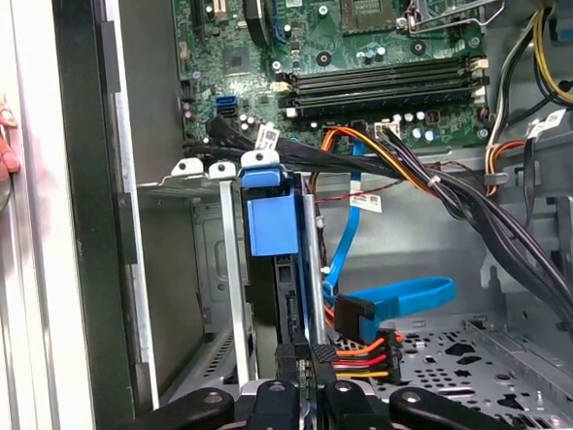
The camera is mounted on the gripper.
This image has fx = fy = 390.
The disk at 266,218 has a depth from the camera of 0.18 m.
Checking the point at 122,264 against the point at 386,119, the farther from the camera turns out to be the point at 386,119.
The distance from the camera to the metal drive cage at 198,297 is 0.33 m.
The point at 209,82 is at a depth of 0.32 m.
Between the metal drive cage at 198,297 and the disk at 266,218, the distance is 0.18 m.
